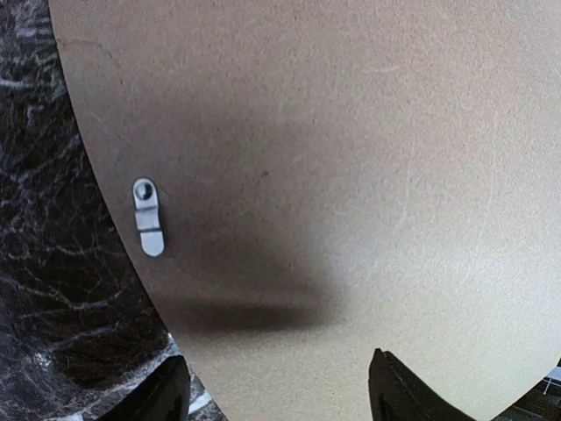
**Question:** Say the depth of the spot at column 147, row 10. (in millimeters)
**Answer:** Approximately 75 millimetres.

**Question:** what's the real distance the spot at column 344, row 73 to the spot at column 199, row 48
(in millimeters)
**Answer:** Approximately 48 millimetres.

**Question:** I'd like the distance from the camera to the spot at column 193, row 378. (in millimeters)
**Answer:** Approximately 109 millimetres.

**Question:** Depth to the spot at column 199, row 48, please. (in millimeters)
**Answer:** Approximately 82 millimetres.

**Question:** How far is the spot at column 64, row 183 away from the spot at column 193, row 378? (in millimeters)
**Answer:** Approximately 90 millimetres.

**Question:** Distance of the spot at column 64, row 183 from the lens? (in millimeters)
**Answer:** Approximately 78 millimetres.

